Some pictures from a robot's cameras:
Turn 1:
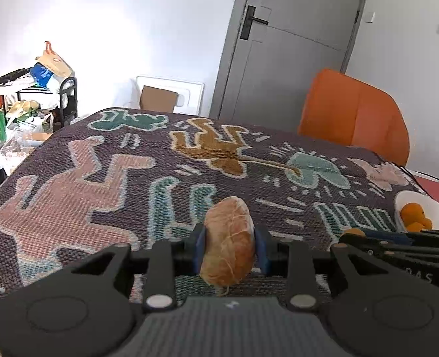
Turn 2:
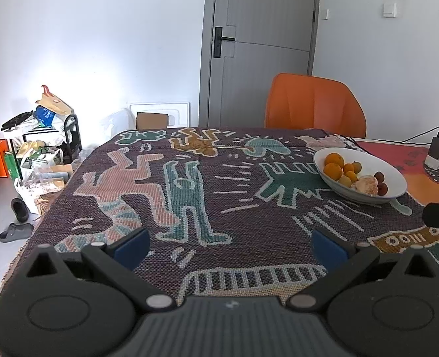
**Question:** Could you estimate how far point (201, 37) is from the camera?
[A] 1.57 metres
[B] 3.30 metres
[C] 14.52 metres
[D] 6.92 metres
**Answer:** [A] 1.57 metres

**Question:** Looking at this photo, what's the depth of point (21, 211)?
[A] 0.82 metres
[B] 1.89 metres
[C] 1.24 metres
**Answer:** [C] 1.24 metres

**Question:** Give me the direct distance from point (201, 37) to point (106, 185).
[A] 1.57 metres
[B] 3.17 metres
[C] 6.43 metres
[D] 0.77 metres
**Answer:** [A] 1.57 metres

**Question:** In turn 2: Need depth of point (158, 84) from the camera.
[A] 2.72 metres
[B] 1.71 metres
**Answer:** [B] 1.71 metres

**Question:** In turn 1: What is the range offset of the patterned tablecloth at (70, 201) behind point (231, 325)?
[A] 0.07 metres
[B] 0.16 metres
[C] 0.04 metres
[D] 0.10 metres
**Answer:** [B] 0.16 metres

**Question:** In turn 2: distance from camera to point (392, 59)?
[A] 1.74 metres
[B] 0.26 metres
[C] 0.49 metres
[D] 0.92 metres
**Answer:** [D] 0.92 metres

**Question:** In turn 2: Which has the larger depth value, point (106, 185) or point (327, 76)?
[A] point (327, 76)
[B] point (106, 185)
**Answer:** [A] point (327, 76)

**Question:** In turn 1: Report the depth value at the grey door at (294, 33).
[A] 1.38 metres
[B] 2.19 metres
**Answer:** [A] 1.38 metres

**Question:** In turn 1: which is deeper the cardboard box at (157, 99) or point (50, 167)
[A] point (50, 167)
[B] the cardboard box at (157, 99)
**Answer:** [B] the cardboard box at (157, 99)

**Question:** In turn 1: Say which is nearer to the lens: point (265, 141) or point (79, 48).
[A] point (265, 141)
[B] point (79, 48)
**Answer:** [A] point (265, 141)

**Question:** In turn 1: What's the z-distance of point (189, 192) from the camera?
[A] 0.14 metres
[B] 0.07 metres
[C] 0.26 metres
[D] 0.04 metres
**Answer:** [C] 0.26 metres

